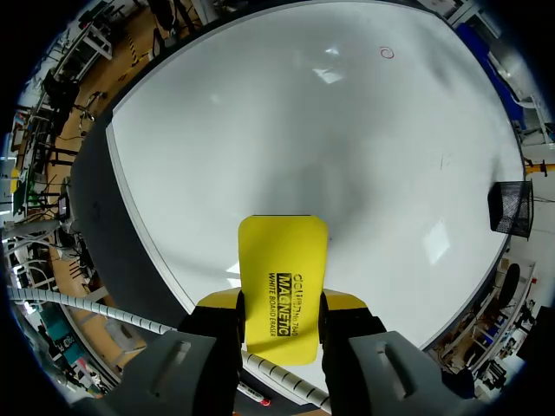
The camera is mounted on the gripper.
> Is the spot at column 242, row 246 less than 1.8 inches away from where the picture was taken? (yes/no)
no
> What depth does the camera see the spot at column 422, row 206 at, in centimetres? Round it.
16 centimetres
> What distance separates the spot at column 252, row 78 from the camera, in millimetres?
149 millimetres
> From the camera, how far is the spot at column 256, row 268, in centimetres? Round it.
10 centimetres
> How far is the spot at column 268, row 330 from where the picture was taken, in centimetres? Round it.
10 centimetres
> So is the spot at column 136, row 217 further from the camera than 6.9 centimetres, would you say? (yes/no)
yes
